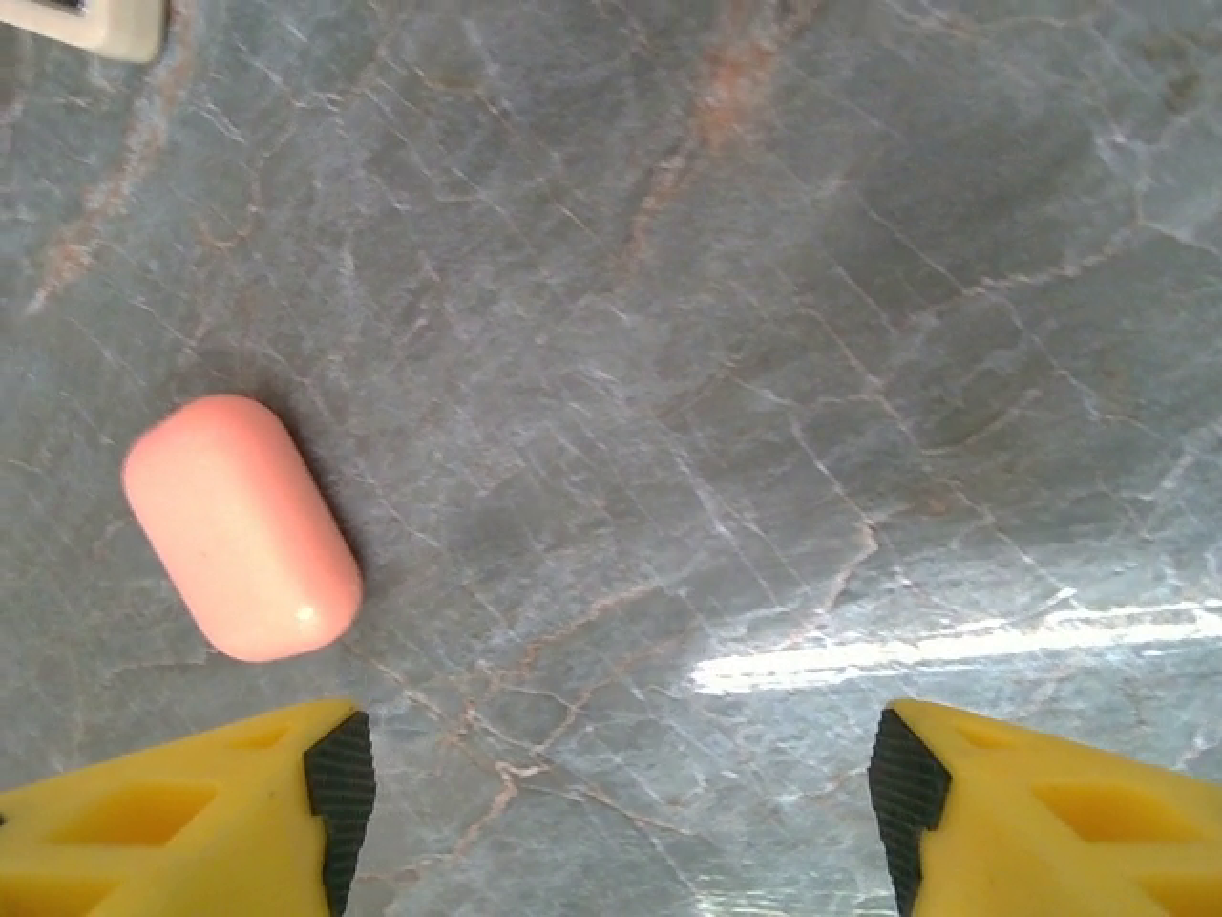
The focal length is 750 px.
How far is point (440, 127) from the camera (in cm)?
13.1
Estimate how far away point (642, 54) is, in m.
0.115
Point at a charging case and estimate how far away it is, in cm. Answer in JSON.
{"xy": [241, 551], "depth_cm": 15.6}
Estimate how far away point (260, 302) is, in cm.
16.0
